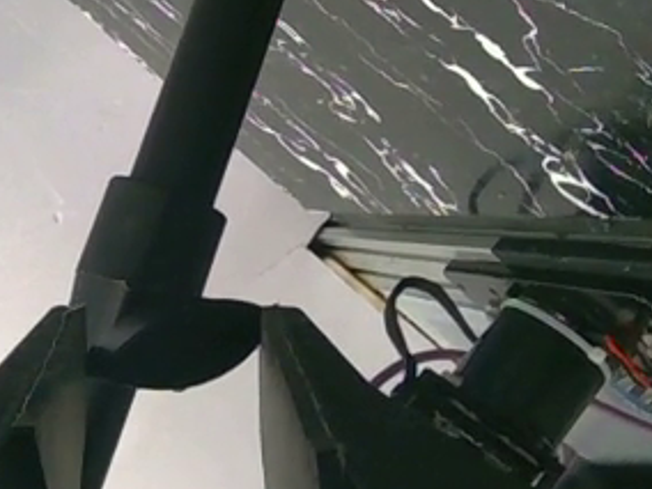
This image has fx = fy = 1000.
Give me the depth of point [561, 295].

Roughly 50.4 cm

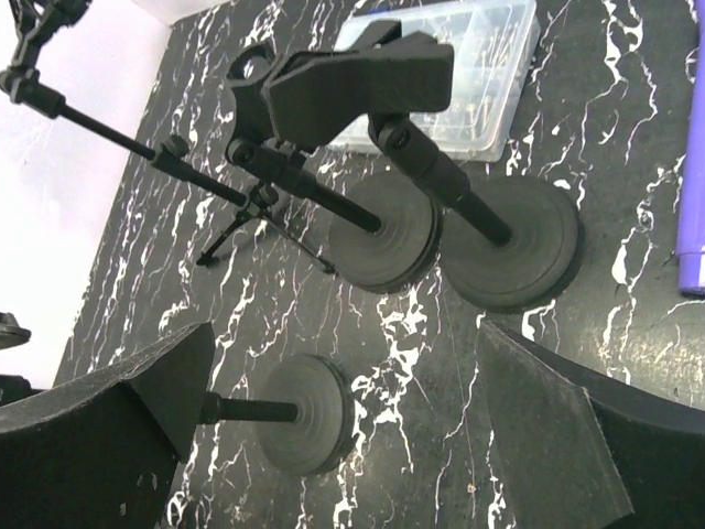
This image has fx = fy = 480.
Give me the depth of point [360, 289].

Roughly 44.8 cm

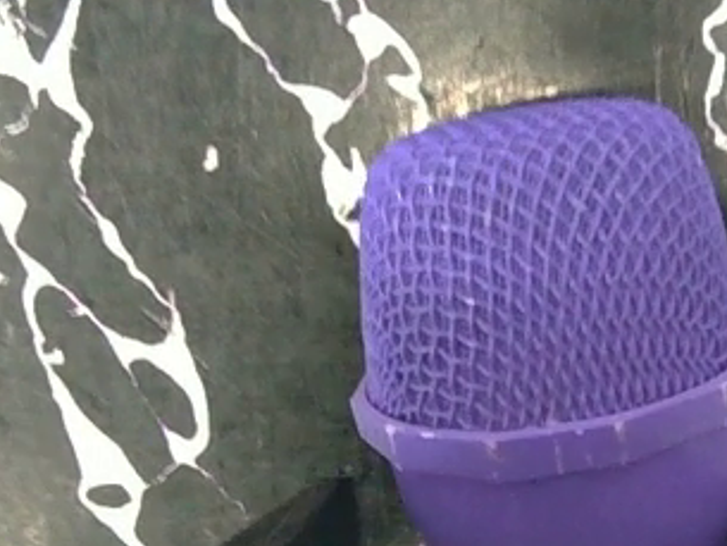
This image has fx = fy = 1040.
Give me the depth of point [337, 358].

Roughly 15.9 cm

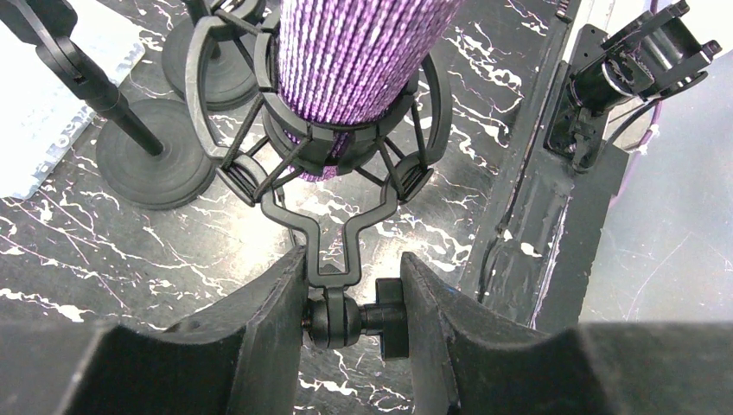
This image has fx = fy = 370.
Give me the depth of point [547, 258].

Roughly 44.5 cm

